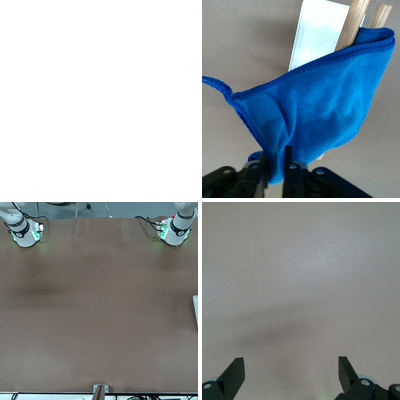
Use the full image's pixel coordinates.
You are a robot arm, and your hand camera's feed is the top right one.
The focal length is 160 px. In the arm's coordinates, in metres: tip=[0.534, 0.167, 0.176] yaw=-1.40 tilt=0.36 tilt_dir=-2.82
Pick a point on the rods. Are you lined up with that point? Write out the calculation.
Rods: at (357, 21)
Going straight down, the gripper lands at: (277, 92)
Gap right in the image ≈ 0.079 m
Gap up in the image ≈ 0.128 m
Image right, in the arm's axes = (cos(yaw), sin(yaw)) = (cos(-1.40), sin(-1.40)) = (0.170, -0.985)
Image up, in the arm's axes = (-sin(yaw), cos(yaw)) = (0.985, 0.170)
Move = gap right × image right + gap up × image up = 0.079 × (0.170, -0.985) + 0.128 × (0.985, 0.170) = (0.140, -0.056) m
New position = tip + move = (0.534, 0.167) + (0.140, -0.056) = (0.674, 0.111) m
Length of the move = √(0.140² + (-0.056)²) = 0.151 m
Lined up (within 0.02 m)? 0.151 ≥ 0.02, so no
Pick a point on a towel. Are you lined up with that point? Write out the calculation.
Towel: at (320, 107)
Going straight down, the gripper lands at: (277, 92)
Gap right in the image ≈ 0.041 m
Gap up in the image ≈ 0.056 m (measured in the arm's xy plane; from this camera angle, the point appears below the landing spot)
Image right, in the arm's axes = (cos(yaw), sin(yaw)) = (cos(-1.40), sin(-1.40)) = (0.170, -0.985)
Image up, in the arm's axes = (-sin(yaw), cos(yaw)) = (0.985, 0.170)
Move = gap right × image right + gap up × image up = 0.041 × (0.170, -0.985) + 0.056 × (0.985, 0.170) = (0.062, -0.031) m
New position = tip + move = (0.534, 0.167) + (0.062, -0.031) = (0.596, 0.136) m
Length of the move = √(0.062² + (-0.031)²) = 0.069 m
Lined up (within 0.02 m)? 0.069 ≥ 0.02, so no
